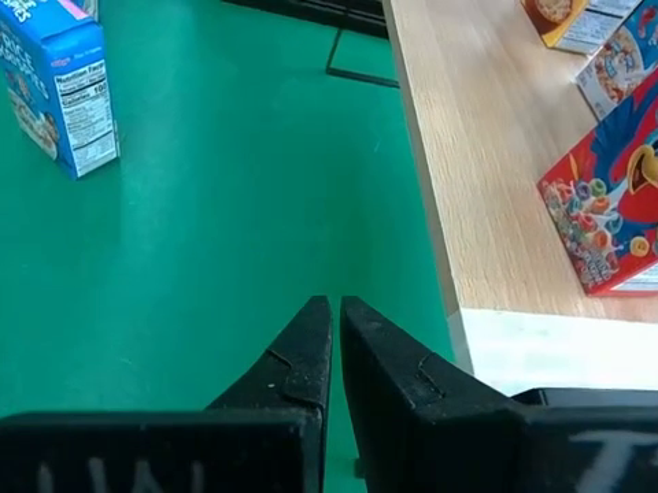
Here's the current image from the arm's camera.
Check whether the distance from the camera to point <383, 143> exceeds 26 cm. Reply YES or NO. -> YES
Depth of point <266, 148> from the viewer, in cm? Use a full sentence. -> Point <266, 148> is at a depth of 41.2 cm.
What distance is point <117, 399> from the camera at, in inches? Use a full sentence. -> From the lens, point <117, 399> is about 10.6 in away.
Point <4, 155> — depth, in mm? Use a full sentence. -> From the viewpoint of this photo, point <4, 155> is 329 mm away.
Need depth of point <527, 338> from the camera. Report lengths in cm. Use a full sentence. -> Along the camera's viewing axis, point <527, 338> is 20.1 cm out.
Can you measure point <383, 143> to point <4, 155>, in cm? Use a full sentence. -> The distance from point <383, 143> to point <4, 155> is 33.8 cm.
